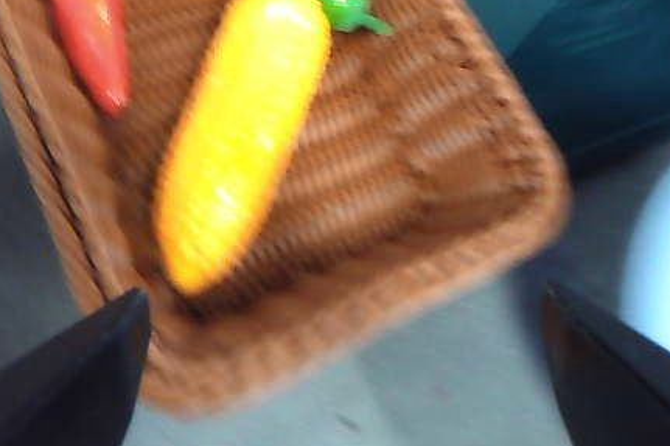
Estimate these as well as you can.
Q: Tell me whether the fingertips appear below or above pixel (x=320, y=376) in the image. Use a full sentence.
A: In the image, the fingertips are above pixel (x=320, y=376).
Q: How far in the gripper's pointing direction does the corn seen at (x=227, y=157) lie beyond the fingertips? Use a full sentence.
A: Ignoring sideways offset, the corn seen at (x=227, y=157) is ahead of the fingertips along the approach axis by 0.150 metres.
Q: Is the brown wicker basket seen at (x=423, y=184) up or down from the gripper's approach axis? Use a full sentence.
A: To aim directly at the brown wicker basket seen at (x=423, y=184), the end effector must shift, in its own frame, down.
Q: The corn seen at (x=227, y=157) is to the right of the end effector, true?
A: No.
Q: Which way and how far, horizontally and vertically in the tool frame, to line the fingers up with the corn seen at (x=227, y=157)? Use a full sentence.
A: The sideways and vertical offset from the gripper's axis to the corn seen at (x=227, y=157) is 0.048 metres to the left and 0.034 metres down.
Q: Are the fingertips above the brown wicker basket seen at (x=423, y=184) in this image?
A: No.
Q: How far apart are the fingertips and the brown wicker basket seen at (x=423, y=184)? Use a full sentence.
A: Distance from the claw tips to the brown wicker basket seen at (x=423, y=184) is estimated at 0.219 metres.
